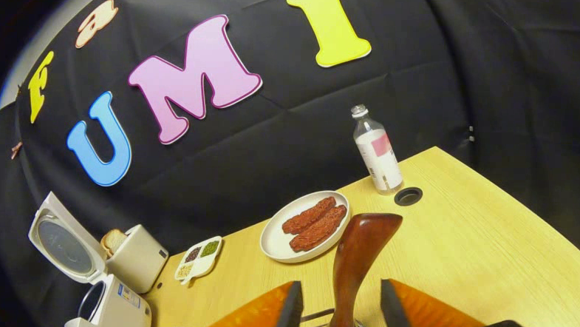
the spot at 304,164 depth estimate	0.658 metres
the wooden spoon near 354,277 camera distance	0.122 metres
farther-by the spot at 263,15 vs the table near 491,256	0.351 metres
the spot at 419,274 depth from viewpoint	0.226 metres
